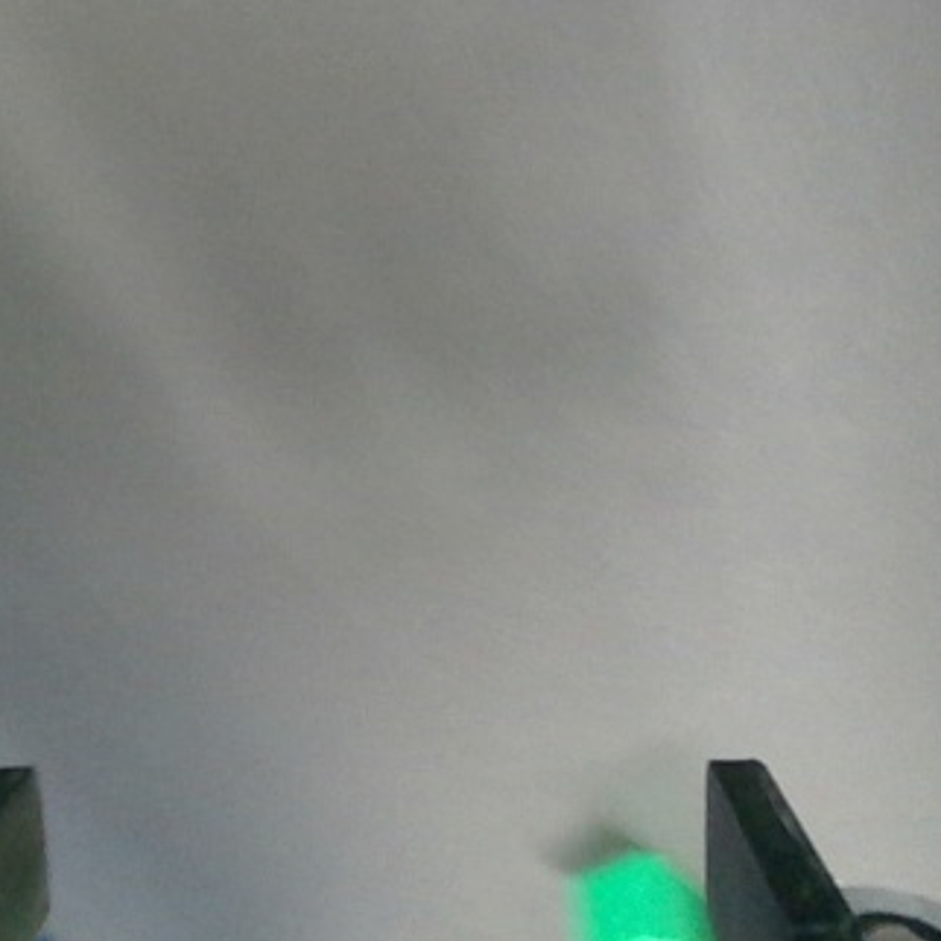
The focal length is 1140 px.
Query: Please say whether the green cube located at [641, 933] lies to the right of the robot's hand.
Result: Yes.
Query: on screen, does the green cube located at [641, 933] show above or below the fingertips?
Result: Below.
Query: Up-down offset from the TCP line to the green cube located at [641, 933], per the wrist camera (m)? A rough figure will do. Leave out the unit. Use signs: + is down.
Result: 0.14
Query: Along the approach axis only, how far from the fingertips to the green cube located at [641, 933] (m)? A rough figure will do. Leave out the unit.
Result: 0.21
